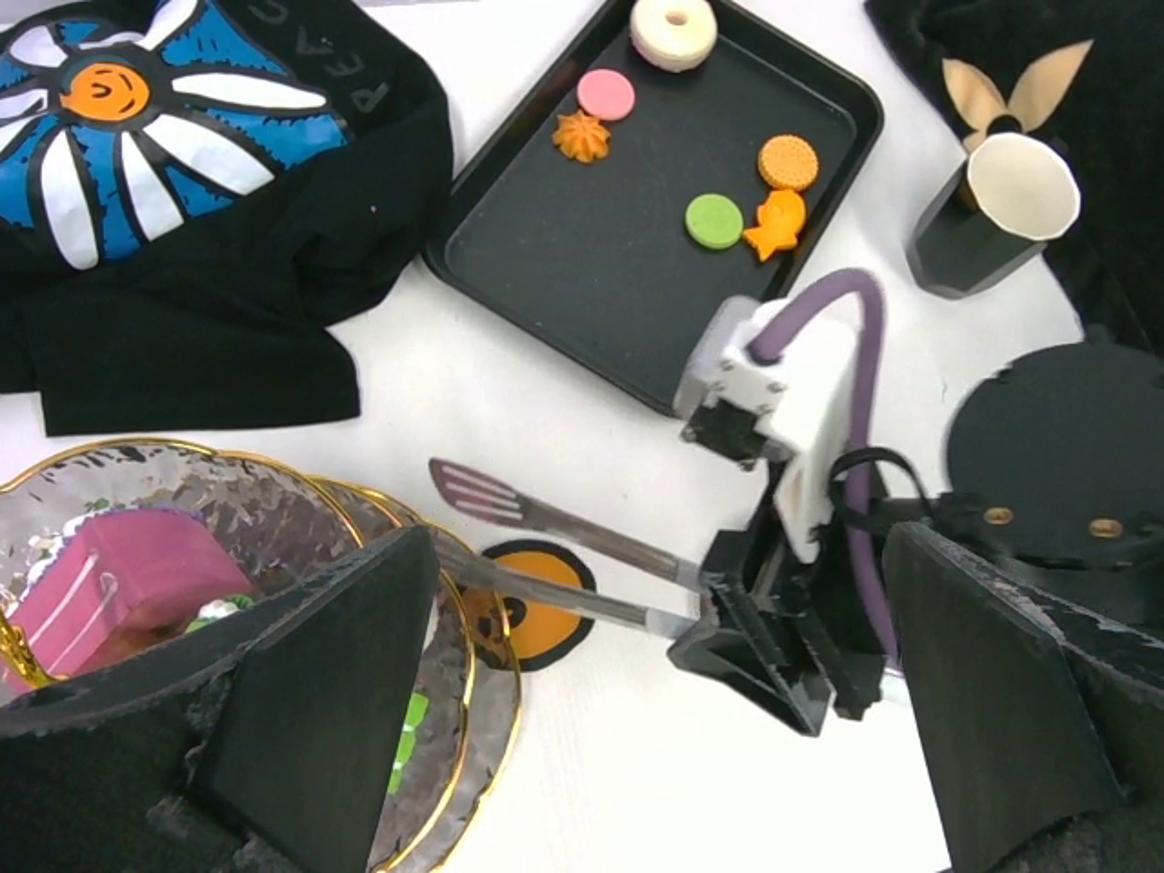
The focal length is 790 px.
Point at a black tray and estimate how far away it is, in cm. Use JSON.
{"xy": [562, 244], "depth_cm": 57.1}
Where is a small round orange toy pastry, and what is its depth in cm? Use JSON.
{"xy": [788, 159], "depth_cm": 61.8}
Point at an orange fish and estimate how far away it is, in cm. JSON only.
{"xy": [782, 213], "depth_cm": 60.2}
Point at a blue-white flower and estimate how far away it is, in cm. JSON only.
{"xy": [113, 131], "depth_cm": 43.5}
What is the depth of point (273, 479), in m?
0.26
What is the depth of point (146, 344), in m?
0.47
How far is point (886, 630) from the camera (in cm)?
26.3
